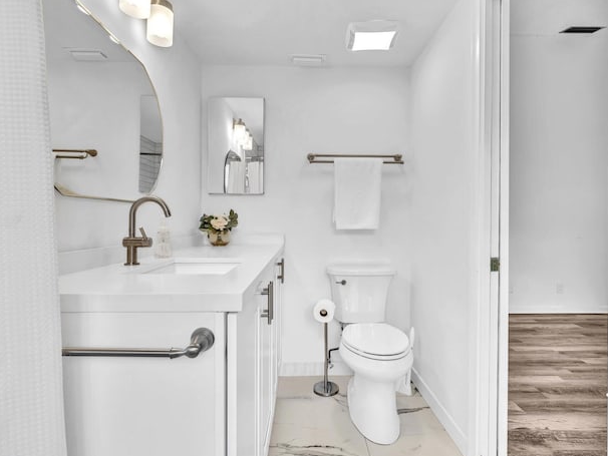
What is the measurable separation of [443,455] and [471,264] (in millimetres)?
900

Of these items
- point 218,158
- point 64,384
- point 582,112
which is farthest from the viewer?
point 582,112

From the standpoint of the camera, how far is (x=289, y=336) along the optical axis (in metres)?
2.78

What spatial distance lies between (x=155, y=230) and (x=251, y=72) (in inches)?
55.5

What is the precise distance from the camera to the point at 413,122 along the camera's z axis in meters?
2.67

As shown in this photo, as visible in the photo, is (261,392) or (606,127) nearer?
(261,392)

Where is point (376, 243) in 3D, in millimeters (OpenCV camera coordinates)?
(516, 107, 2779)

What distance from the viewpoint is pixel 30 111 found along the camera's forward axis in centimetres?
70

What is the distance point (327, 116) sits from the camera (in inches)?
109

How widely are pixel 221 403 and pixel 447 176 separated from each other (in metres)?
1.64

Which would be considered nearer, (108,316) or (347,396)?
(108,316)

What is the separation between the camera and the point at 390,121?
2.78 m

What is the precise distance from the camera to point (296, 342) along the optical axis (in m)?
2.78

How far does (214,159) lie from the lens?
109 inches

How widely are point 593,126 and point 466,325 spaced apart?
11.0ft

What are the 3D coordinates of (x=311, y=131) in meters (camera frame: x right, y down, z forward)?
(0.05, -0.68, 2.78)

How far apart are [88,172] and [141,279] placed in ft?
1.65

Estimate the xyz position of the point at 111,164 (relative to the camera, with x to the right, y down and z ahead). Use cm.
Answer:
(-72, -24, 150)

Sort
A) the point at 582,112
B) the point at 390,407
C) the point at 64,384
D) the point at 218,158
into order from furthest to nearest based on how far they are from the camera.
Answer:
the point at 582,112, the point at 218,158, the point at 390,407, the point at 64,384

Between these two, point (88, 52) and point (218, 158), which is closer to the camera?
point (88, 52)

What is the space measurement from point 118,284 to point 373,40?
1.84 metres

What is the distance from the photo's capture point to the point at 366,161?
8.61 feet

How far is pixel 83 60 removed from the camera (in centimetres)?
130
